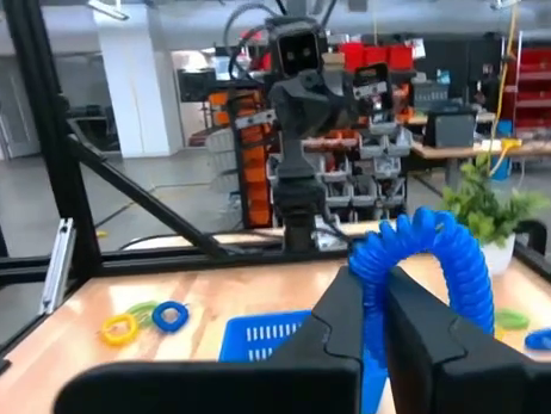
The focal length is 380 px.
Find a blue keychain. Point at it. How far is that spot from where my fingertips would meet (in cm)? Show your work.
Where the fingertips would meet: at (368, 280), depth ≈ 10.9 cm
Blue keychain: at (169, 327), depth ≈ 48.3 cm
Forward = object depth - fingertip depth = 48.3 - 10.9 = 37.4 cm
Right of the fingertips ≈ -21.5 cm
Down from the fingertips ≈ 12.4 cm
Straight-line distance = √(forward² + right² + down²) = √(37.4² + (-21.5)² + 12.4²) = 44.9 cm
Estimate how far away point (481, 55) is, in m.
4.630
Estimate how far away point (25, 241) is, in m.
2.822
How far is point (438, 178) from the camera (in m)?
4.011
